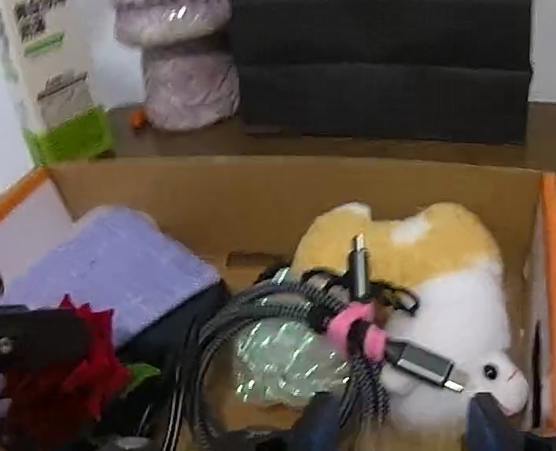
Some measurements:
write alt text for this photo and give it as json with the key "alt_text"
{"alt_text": "an open cardboard box holding a plush toy, a coiled braided cable, a red flower and a lavender cloth-like item"}

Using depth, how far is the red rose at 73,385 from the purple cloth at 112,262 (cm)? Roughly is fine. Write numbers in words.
eleven centimetres

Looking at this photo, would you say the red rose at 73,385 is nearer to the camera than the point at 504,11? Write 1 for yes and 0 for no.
1

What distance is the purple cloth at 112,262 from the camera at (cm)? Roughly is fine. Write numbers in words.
thirty-one centimetres

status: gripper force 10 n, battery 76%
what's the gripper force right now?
the gripper force is 10 n.

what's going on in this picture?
a cardboard box with a few odds and ends in it, including a soft toy, a coiled cable, a red flower and something lavender, sits open in front of some other items.

